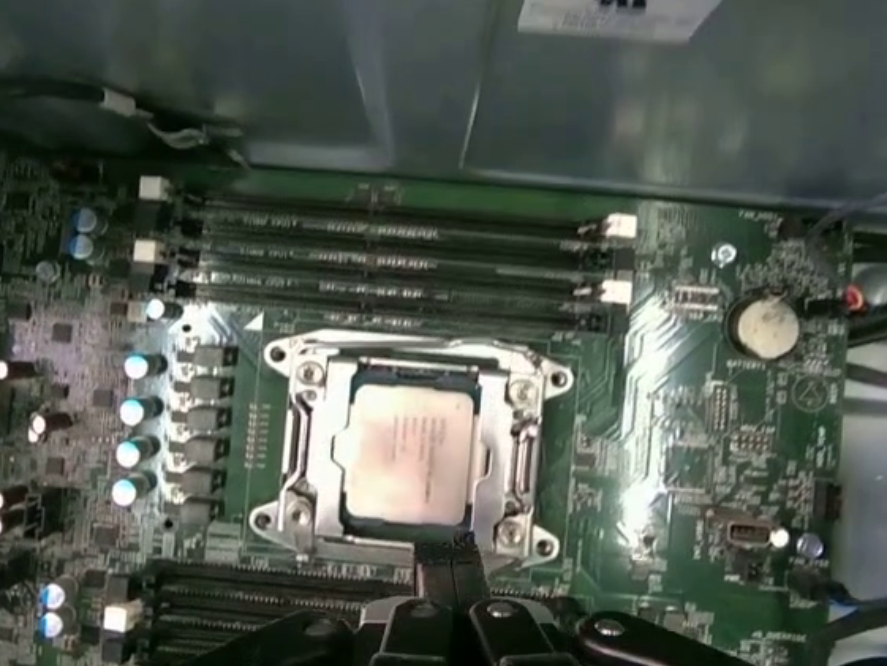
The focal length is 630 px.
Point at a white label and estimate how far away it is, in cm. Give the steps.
Location: (598, 7)
Edge pixels: (524, 1), (707, 15)
Size in the image = sqrt((707 - 524)**2 + (15 - 1)**2) = 184 px
Real size ~ 3.0 cm
Depth = focal length * real size / size in the image = 630 * 3.0 / 184 = 10.3 cm
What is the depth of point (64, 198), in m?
0.214
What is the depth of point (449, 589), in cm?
12.9
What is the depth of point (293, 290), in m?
0.210
